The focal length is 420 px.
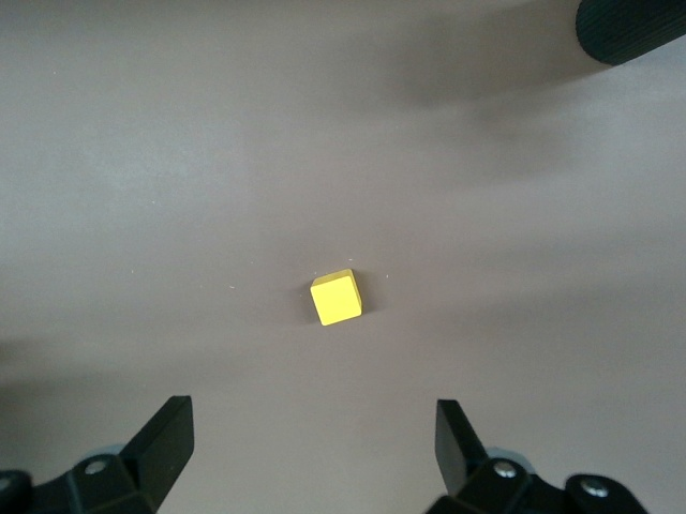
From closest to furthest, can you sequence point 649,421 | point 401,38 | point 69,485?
point 69,485 < point 401,38 < point 649,421

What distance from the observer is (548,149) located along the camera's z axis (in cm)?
49.4

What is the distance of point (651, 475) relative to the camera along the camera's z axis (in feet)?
1.845

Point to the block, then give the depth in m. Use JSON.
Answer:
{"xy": [337, 297], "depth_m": 0.481}

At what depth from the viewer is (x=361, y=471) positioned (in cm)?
57.4

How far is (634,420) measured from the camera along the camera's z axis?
54.9 cm

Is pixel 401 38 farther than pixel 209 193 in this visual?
No

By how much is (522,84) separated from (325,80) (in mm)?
232

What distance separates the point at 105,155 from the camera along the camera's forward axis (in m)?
0.511

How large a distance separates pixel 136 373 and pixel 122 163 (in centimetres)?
27.8

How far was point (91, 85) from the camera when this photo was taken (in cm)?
49.7

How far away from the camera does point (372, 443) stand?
22.30 inches

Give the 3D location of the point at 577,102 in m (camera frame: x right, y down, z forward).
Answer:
(0.273, -0.185, 0.484)

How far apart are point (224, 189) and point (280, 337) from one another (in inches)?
8.01

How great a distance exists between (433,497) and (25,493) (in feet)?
1.929

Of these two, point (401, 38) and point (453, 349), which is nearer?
point (401, 38)

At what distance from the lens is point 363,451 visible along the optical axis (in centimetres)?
56.9

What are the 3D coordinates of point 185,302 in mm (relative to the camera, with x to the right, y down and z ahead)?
(-209, 57, 540)
